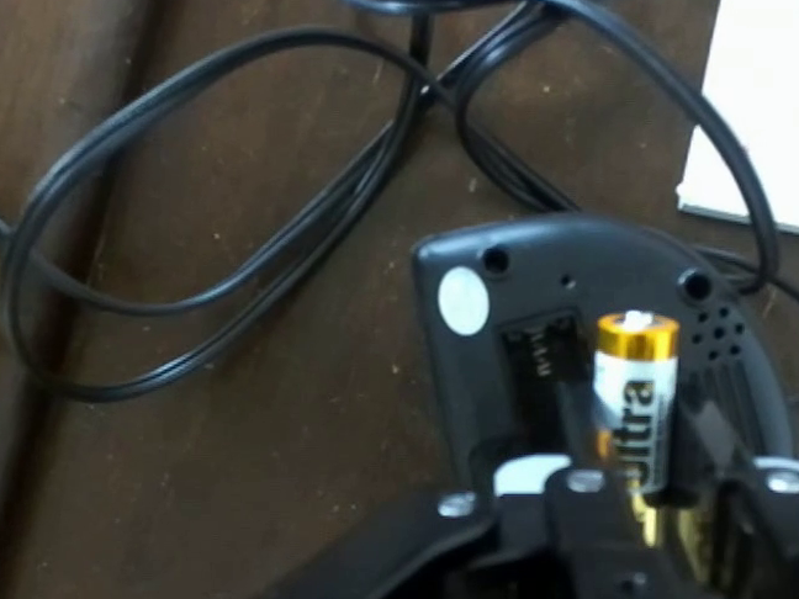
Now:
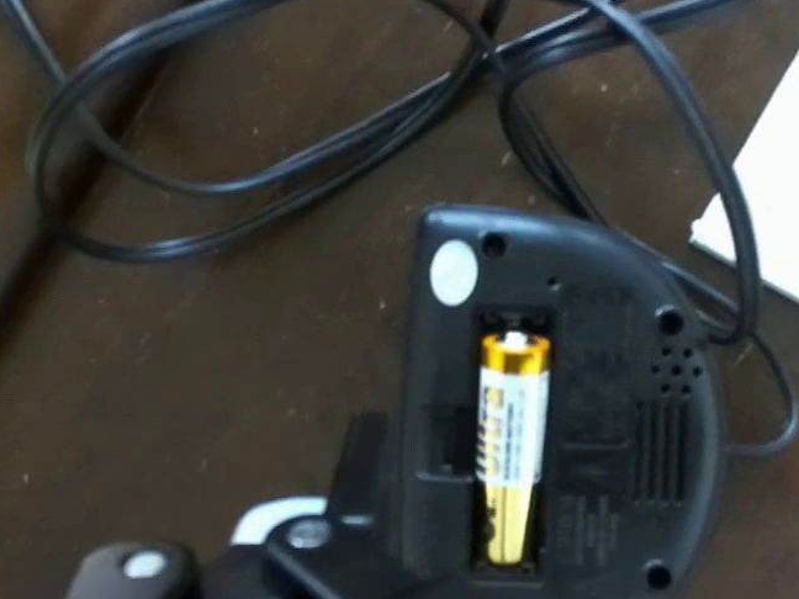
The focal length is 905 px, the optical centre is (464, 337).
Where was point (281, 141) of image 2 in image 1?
[246, 238]
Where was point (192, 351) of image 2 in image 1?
[217, 476]
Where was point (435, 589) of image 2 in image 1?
on the gripper
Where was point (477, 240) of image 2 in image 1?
[478, 261]
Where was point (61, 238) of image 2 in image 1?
[53, 393]
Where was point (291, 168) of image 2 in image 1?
[264, 258]
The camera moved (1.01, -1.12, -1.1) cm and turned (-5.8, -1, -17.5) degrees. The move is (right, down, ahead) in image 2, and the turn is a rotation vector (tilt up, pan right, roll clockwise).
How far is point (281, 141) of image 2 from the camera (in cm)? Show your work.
Same point in image 1: (246, 238)
Lens distortion: small
With the camera's turn undone = (246, 238) rotated by (5.8, 1, 17.5) degrees = (313, 86)
Parallax in y = 86 - 141 = -55 px
Pixels from centre = 86 - 337 = -251 px
Depth = (focal length * move down - pixels from centre * move ahead) / parallax = (905 * (-1.12) - (-251) * (-1.1)) / (-55) = (-1013.6 - 276.1) / (-55) = -1289.7 / (-55) = 23.4 cm
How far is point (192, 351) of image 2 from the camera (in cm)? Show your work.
Same point in image 1: (217, 476)
Lens distortion: small
With the camera's turn undone = (217, 476) rotated by (5.8, 1, 17.5) degrees = (219, 307)
Parallax in y = 307 - 351 = -44 px
Pixels from centre = 307 - 337 = -30 px
Depth = (focal length * move down - pixels from centre * move ahead) / parallax = (905 * (-1.12) - (-30) * (-1.1)) / (-44) = (-1013.6 - 33) / (-44) = -1046.6 / (-44) = 23.8 cm
